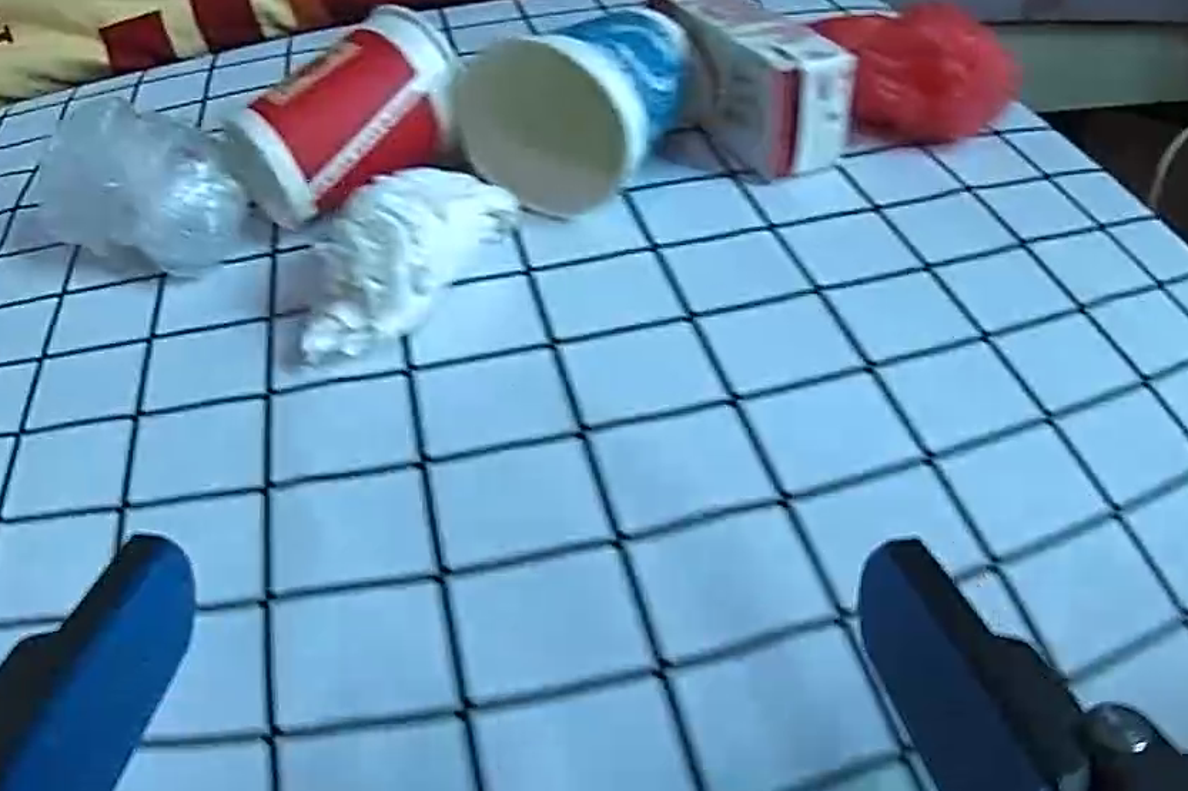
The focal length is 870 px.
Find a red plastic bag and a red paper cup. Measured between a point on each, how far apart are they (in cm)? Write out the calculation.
Red plastic bag: at (930, 69), depth ≈ 32.1 cm
Red paper cup: at (345, 119), depth ≈ 31.1 cm
Gap in the image plane ≈ 23.4 cm
Depth gap = 32.1 - 31.1 = 1.0 cm
Total distance = √(gap in the image plane² + depth gap²) = √(23.4² + 1.0²) = 23.4 cm
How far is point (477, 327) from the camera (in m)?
0.284
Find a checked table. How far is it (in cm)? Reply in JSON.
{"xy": [545, 617], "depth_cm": 20.0}
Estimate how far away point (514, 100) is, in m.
0.312
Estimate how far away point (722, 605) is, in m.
0.198
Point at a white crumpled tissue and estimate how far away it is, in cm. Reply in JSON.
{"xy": [395, 261], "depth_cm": 27.6}
